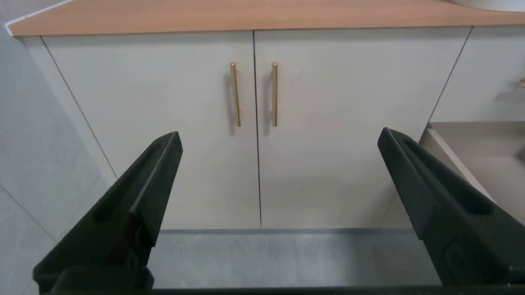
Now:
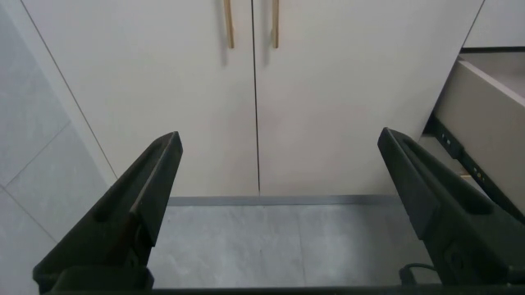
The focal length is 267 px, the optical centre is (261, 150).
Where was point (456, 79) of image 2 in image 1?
[427, 145]
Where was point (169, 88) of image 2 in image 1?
[186, 150]
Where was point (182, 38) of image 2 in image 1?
[198, 116]
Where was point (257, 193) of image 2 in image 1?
[259, 226]
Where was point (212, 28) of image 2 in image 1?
[222, 109]
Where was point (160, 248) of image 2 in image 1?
[174, 273]
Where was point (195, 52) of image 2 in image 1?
[208, 125]
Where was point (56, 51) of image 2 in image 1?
[94, 125]
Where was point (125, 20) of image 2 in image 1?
[151, 104]
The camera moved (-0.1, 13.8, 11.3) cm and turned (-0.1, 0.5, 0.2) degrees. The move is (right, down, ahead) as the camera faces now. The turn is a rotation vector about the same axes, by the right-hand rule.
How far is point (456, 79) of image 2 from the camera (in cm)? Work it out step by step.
In image 1: (427, 145)
Lens distortion: small
With the camera's turn undone = (427, 145) rotated by (0.1, -0.5, -0.2) degrees = (424, 144)
Disparity in y = 144 - 79 = 65 px
Pixels from centre = 144 - 150 = -6 px
Depth = (focal length * move down - pixels from centre * move ahead) / disparity = (267 * 13.8 - (-6) * 11.3) / 65 = (3684.6 - (-67.8)) / 65 = 3752.4 / 65 = 57.7 cm
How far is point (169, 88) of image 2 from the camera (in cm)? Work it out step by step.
In image 1: (186, 150)
Lens distortion: small
With the camera's turn undone = (186, 150) rotated by (0.1, -0.5, -0.2) degrees = (183, 150)
Disparity in y = 150 - 88 = 62 px
Pixels from centre = 150 - 150 = 0 px
Depth = (focal length * move down - pixels from centre * move ahead) / disparity = (267 * 13.8 - 0 * 11.3) / 62 = (3684.6 - 0) / 62 = 3684.6 / 62 = 59.4 cm
